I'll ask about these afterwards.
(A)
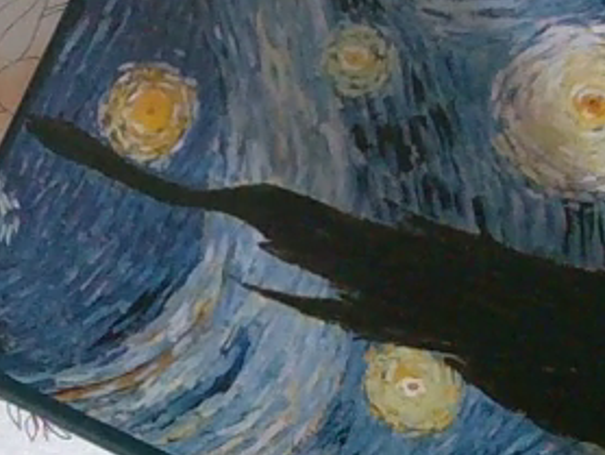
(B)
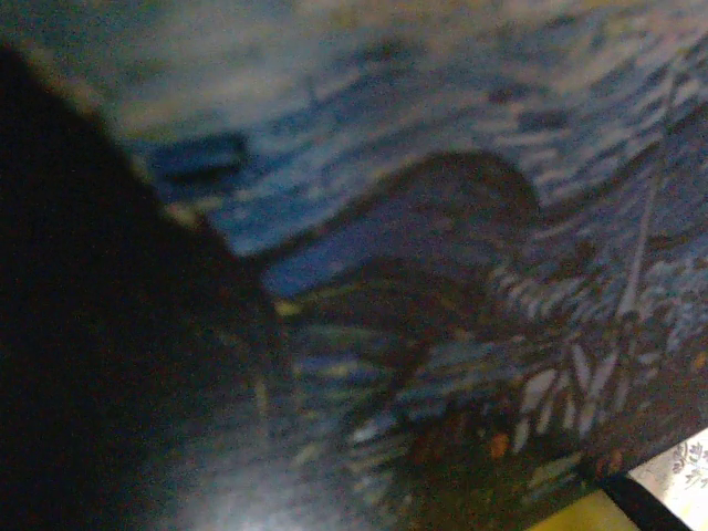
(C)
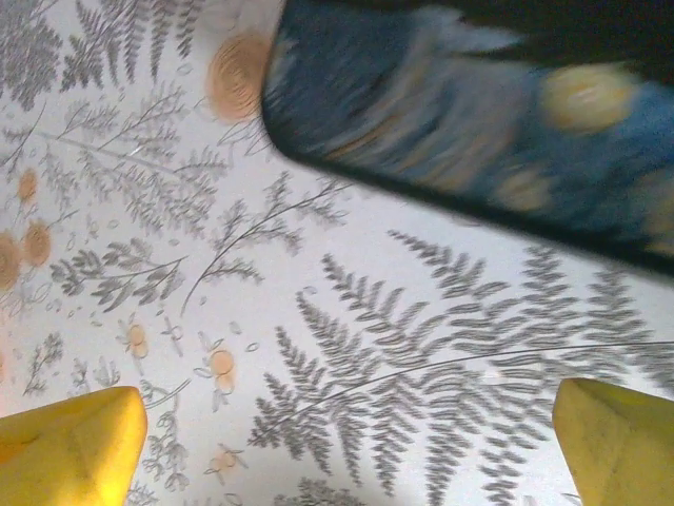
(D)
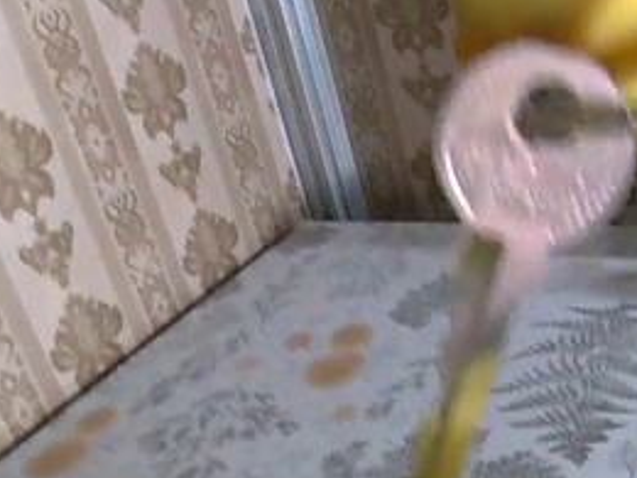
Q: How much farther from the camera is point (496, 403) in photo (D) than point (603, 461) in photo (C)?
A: 44.4 cm
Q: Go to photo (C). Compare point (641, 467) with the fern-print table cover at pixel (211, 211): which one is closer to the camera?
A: point (641, 467)
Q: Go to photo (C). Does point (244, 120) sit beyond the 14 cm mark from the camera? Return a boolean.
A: true
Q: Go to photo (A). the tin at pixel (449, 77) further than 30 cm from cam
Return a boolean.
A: false
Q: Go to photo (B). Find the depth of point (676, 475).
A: roughly 27.8 cm
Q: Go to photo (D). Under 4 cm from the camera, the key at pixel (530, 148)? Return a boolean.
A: false
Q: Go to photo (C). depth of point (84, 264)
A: roughly 23.3 cm
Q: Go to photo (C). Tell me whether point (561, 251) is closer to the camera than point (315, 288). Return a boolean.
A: true
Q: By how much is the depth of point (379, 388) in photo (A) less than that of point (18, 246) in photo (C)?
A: 13.2 cm
